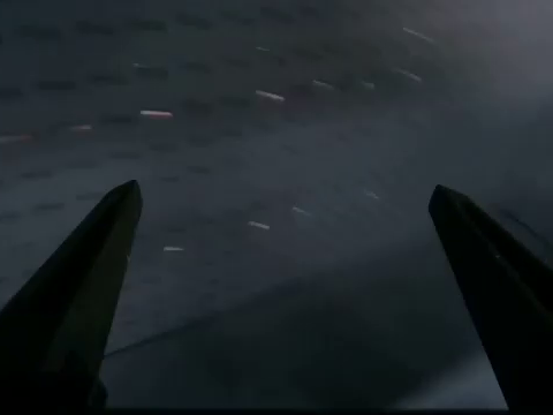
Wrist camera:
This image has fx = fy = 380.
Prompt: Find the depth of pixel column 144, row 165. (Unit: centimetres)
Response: Around 27.7cm.

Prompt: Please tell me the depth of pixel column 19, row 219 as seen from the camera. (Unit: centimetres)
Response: Around 25.3cm.

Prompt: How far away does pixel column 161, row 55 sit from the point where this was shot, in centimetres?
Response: Around 24.0cm.

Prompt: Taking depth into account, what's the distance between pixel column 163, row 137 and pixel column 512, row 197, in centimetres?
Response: Around 54.7cm.

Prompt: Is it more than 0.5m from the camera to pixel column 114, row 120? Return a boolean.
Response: False

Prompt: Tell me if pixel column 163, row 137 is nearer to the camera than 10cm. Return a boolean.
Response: False

